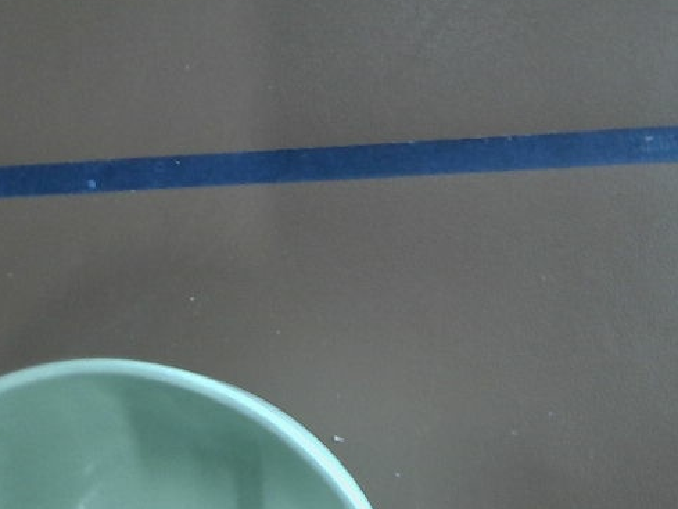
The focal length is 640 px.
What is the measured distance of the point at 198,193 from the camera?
195 mm

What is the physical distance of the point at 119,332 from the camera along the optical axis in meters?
0.20

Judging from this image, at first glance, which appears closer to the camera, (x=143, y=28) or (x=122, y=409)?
(x=122, y=409)

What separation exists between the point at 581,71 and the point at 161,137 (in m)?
0.12

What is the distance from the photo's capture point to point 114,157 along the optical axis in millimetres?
200

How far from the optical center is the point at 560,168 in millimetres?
178

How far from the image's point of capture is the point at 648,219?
17.3 cm

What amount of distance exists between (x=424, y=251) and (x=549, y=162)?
0.04 m

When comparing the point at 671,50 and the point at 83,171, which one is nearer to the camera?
the point at 671,50

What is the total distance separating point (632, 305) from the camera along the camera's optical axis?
6.76 inches

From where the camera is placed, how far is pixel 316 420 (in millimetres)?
184

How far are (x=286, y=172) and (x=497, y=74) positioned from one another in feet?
0.22

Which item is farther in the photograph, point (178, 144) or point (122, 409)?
point (178, 144)

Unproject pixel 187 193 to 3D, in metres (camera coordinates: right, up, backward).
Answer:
(-0.045, 0.018, -0.195)

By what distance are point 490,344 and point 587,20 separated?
0.10 meters

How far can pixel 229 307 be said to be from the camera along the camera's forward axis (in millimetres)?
191

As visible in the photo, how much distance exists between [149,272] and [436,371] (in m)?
0.09

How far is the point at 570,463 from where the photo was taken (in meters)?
0.17

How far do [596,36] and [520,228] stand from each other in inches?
2.28

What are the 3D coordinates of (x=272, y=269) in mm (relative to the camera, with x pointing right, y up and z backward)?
(-19, -5, -189)

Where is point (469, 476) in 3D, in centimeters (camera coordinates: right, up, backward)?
(3.6, -6.2, -17.5)
